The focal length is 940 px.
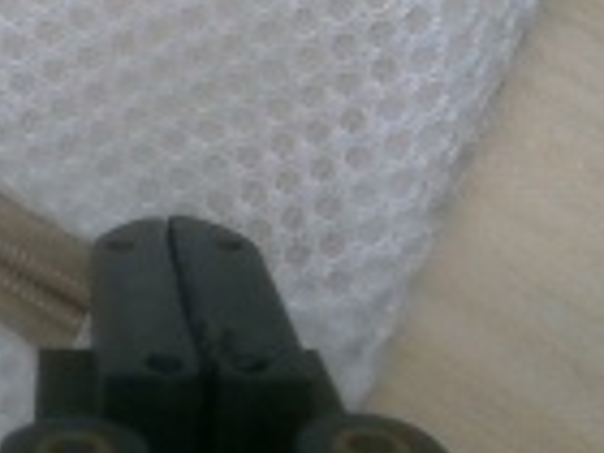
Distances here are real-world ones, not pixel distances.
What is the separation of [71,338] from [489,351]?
0.156 feet

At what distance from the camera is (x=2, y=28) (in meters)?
0.11

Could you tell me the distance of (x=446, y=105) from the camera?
0.12m

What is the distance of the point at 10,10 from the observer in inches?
4.37

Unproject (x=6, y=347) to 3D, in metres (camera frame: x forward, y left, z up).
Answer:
(0.096, 0.031, -0.013)

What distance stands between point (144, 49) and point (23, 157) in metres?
0.02

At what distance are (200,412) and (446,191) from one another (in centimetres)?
5.2

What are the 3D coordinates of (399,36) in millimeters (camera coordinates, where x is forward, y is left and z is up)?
(115, -11, 22)

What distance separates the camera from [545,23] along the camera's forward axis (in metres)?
0.12

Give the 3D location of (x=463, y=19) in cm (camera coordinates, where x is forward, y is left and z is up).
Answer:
(11.5, -1.8, 2.4)

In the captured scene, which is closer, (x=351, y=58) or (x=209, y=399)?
(x=209, y=399)

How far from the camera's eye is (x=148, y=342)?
0.08 metres

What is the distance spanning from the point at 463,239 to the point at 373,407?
0.072 ft

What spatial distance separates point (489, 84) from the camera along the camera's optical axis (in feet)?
0.38

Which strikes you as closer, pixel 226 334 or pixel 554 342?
pixel 226 334

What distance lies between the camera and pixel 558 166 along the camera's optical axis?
11.5 centimetres

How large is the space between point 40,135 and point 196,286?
0.123 ft

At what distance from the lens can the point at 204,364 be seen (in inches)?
2.91

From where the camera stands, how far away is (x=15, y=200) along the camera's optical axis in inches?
3.97
